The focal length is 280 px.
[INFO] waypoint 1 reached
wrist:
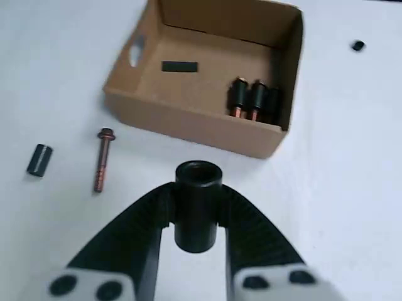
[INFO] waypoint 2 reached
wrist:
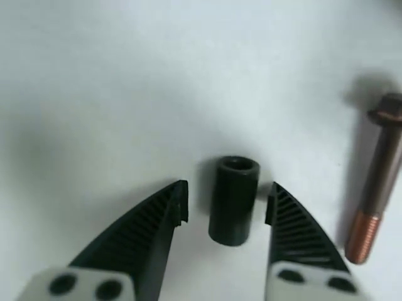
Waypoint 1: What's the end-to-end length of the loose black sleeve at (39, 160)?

37 millimeters

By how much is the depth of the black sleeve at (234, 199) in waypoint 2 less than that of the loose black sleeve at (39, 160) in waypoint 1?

192 millimeters

